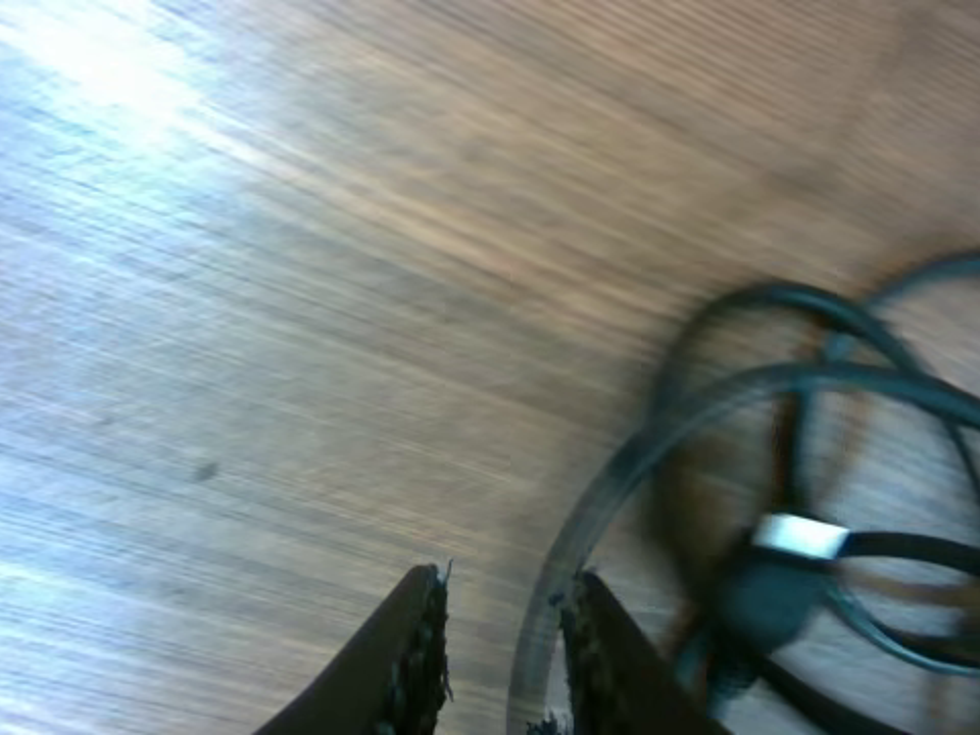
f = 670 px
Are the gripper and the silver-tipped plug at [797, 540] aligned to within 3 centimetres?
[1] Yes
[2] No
[2]
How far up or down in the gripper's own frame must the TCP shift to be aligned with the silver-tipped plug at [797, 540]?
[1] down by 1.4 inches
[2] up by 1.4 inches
[1]
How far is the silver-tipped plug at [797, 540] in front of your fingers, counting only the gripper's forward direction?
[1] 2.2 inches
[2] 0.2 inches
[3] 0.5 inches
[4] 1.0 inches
[1]
